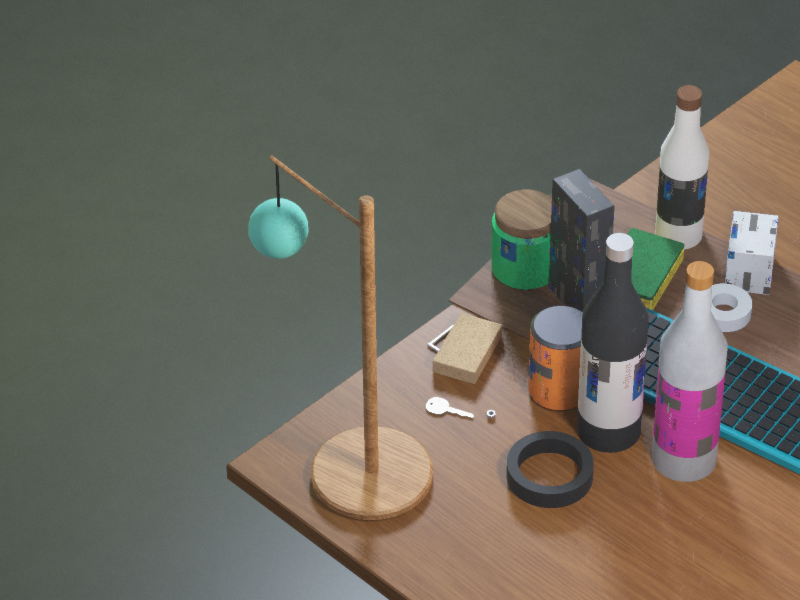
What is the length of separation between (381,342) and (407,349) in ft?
3.585

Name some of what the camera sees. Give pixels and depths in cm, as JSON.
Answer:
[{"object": "box", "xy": [751, 251], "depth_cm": 362.3}]

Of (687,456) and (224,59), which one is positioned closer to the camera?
(687,456)

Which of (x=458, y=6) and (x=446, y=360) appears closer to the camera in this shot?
(x=446, y=360)

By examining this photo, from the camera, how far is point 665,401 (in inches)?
132.54

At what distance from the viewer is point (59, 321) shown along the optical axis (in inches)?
186.35

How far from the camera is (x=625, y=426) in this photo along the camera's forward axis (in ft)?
11.307

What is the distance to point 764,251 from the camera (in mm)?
3622

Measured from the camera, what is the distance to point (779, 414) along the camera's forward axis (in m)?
3.488

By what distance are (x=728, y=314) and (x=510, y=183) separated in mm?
1393

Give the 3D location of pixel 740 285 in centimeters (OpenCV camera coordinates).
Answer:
(42.3, -1.8, 365.9)

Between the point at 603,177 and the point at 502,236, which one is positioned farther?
the point at 603,177

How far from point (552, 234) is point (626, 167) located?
140.9 cm

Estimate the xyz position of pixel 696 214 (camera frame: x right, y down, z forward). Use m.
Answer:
(0.371, -0.107, 3.691)

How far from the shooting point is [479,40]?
525.0cm

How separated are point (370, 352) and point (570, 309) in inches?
12.15

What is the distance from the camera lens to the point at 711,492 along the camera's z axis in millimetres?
3424

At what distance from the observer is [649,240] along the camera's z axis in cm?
369.6
